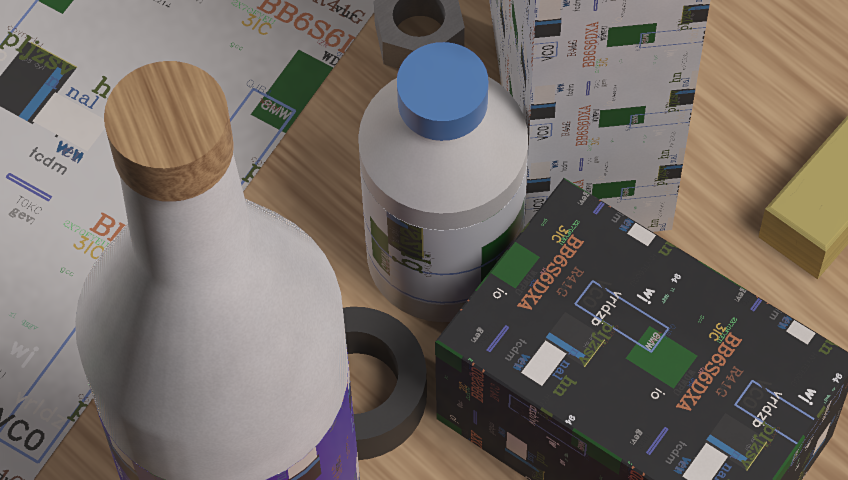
estimated depth of the bottle seen at (440, 180) (cm) = 81.6
farther-by the nut seen at (406, 9) vs the surface at (627, 34) (cm) = 16.6
the surface at (343, 48) camera range (cm) = 95.3
the surface at (575, 259) camera range (cm) = 83.4
distance the bottle seen at (440, 180) to the nut seen at (406, 9) (cm) = 15.4
the surface at (14, 6) distance to camera (cm) = 96.4
the surface at (209, 473) range from camera (cm) = 69.9
the surface at (753, 180) vs the surface at (174, 145) nearer camera = surface at (174, 145)
